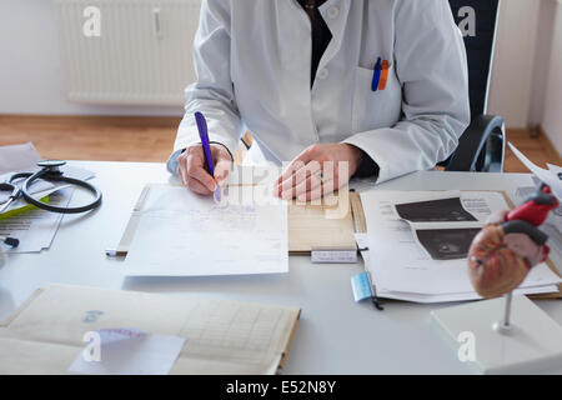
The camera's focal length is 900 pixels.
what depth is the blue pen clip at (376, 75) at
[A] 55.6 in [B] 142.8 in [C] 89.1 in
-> A
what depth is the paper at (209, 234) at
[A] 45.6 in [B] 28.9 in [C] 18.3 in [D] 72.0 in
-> A
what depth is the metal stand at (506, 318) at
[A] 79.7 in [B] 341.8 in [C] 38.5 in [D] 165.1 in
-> C
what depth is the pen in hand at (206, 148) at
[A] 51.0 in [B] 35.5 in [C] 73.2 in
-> A
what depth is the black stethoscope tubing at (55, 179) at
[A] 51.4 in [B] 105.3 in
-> A
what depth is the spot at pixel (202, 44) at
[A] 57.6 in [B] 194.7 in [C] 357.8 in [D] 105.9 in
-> A
